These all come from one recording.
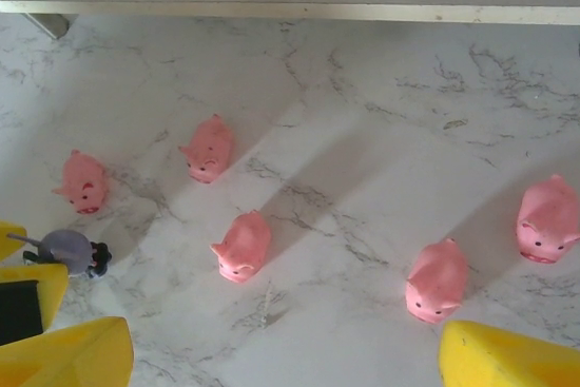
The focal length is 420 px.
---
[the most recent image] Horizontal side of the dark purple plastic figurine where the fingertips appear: right
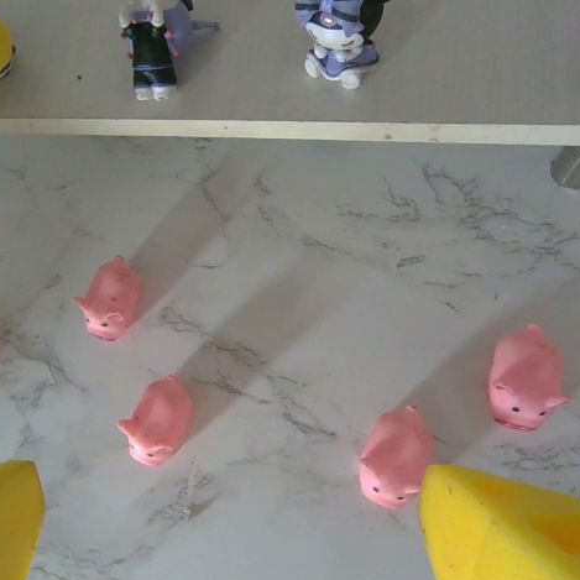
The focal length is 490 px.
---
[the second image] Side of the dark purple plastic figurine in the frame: left.
